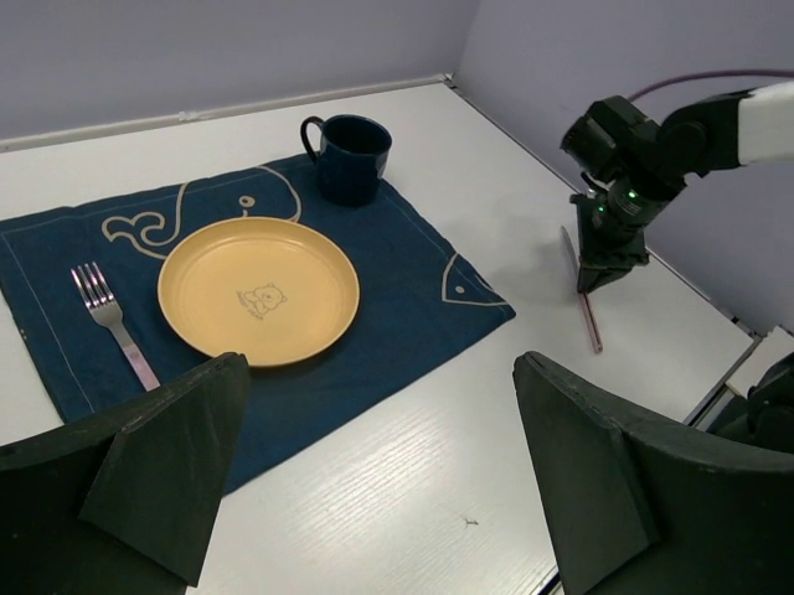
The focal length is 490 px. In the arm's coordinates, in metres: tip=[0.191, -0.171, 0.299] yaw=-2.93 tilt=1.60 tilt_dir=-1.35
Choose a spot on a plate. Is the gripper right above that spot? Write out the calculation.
Plate: pixel (261, 288)
Going straight down, the gripper lands at: (303, 570)
Offset right in the picture ≈ -0.078 m
Offset up in the picture ≈ 0.264 m
Picture right, in the arm's axes = (cos(yaw), sin(yaw)) = (cos(-2.93), sin(-2.93)) = (-0.978, -0.210)
Picture up, in the arm's axes = (-sin(yaw), cos(yaw)) = (0.210, -0.978)
Move = offset right × picture right + offset up × picture up = -0.078 × (-0.978, -0.210) + 0.264 × (0.210, -0.978) = (0.132, -0.242) m
Goal = tip + move = (0.191, -0.171) + (0.132, -0.242) = (0.323, -0.413) m
Distance to move = √(0.132² + (-0.242)²) = 0.276 m
Lined up (within 0.02 m)? 0.276 ≥ 0.02, so no
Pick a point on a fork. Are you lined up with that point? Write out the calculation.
Fork: pixel (97, 296)
Going straight down, the gripper lands at: (303, 570)
Offset right in the picture ≈ -0.226 m
Offset up in the picture ≈ 0.222 m
Picture right, in the arm's axes = (cos(yaw), sin(yaw)) = (cos(-2.93), sin(-2.93)) = (-0.978, -0.210)
Picture up, in the arm's axes = (-sin(yaw), cos(yaw)) = (0.210, -0.978)
Move = offset right × picture right + offset up × picture up = -0.226 × (-0.978, -0.210) + 0.222 × (0.210, -0.978) = (0.268, -0.170) m
Goal = tip + move = (0.191, -0.171) + (0.268, -0.170) = (0.459, -0.341) m
Distance to move = √(0.268² + (-0.170)²) = 0.317 m
Lined up (within 0.02 m)? 0.317 ≥ 0.02, so no
